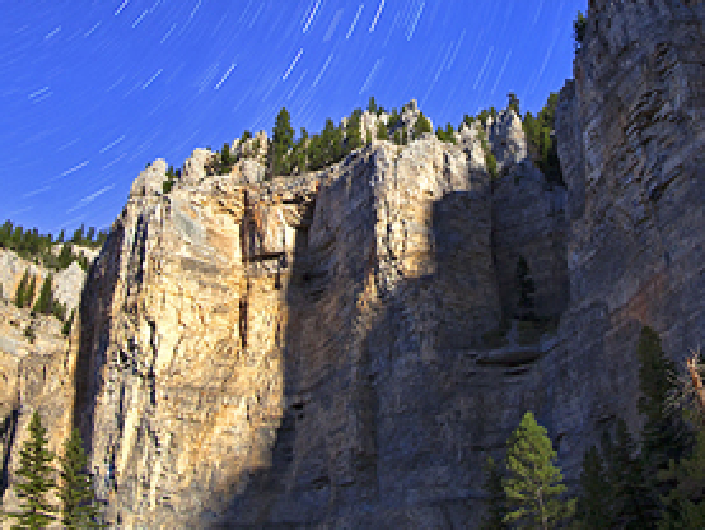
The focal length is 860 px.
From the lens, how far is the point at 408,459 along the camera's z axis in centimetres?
7125

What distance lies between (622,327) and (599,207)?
10.1 m

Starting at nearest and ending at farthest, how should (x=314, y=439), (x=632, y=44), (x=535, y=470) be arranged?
1. (x=535, y=470)
2. (x=632, y=44)
3. (x=314, y=439)

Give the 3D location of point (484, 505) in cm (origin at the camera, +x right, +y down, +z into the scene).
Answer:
(995, 1825, 6678)

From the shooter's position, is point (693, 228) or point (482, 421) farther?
point (482, 421)

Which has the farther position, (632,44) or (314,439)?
(314,439)

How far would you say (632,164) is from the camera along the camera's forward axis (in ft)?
205

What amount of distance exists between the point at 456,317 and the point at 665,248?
24.2 meters

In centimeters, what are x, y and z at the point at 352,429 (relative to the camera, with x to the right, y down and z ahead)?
(-11, 1417, 7521)

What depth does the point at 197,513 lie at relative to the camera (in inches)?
3077

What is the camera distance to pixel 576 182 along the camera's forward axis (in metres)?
73.0

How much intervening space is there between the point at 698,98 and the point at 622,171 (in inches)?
294

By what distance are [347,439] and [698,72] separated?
40.0 metres

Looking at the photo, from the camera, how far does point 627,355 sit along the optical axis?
6039 centimetres

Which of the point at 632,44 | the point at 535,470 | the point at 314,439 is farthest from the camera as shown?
the point at 314,439

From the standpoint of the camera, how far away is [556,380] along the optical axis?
67.8 meters

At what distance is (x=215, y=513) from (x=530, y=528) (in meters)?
37.1

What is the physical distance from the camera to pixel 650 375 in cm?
4717

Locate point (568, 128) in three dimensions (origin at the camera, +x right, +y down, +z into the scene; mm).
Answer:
(19356, -12308, 78850)

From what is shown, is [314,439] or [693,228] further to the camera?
[314,439]

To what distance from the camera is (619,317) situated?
61.7 meters

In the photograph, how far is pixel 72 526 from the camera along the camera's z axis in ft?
175

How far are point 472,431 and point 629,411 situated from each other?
51.7 feet
